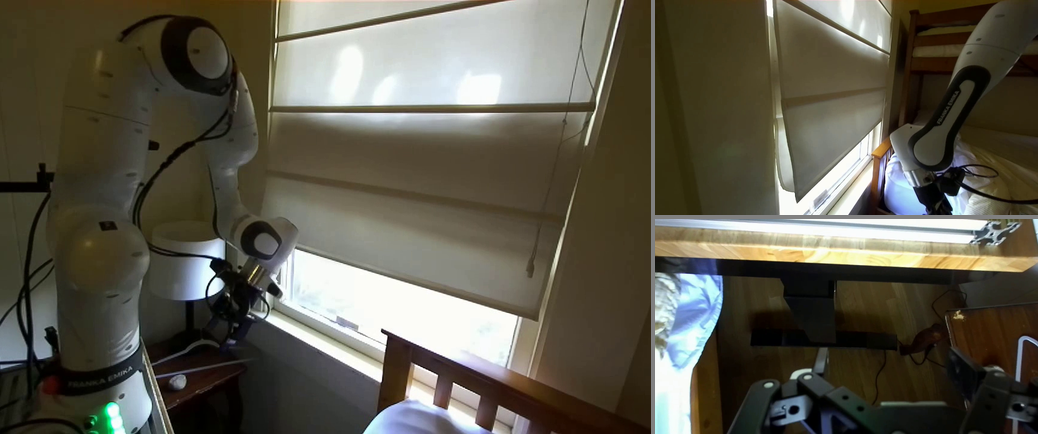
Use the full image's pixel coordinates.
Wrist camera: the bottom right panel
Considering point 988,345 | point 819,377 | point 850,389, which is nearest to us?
point 819,377

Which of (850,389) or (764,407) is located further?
(850,389)

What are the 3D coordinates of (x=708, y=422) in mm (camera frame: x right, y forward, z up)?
(-314, 496, -214)

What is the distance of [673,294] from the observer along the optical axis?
331mm

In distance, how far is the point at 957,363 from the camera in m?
0.144

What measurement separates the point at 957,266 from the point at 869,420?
26.5 cm

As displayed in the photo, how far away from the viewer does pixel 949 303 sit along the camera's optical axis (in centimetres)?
111.9

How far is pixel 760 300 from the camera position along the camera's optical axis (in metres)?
1.114

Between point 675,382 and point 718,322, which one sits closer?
point 675,382

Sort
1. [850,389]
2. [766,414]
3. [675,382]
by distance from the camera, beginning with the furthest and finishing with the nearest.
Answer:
[850,389], [675,382], [766,414]

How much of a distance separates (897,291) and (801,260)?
92.6 cm

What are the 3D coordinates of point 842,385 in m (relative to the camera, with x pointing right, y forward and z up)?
(-0.029, 1.033, -0.269)

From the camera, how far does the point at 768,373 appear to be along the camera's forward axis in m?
1.020

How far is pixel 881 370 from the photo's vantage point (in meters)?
1.053

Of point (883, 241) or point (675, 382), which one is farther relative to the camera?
point (675, 382)

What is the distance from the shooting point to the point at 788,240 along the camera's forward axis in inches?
10.15

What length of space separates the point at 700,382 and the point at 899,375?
811 millimetres

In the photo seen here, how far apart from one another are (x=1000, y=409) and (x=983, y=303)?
108.4 cm

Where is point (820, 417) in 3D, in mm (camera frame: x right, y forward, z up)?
(-13, 100, -41)

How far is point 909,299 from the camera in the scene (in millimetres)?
1133

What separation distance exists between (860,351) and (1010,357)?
0.631 meters

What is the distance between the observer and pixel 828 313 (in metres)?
0.538

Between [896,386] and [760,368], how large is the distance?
646 mm
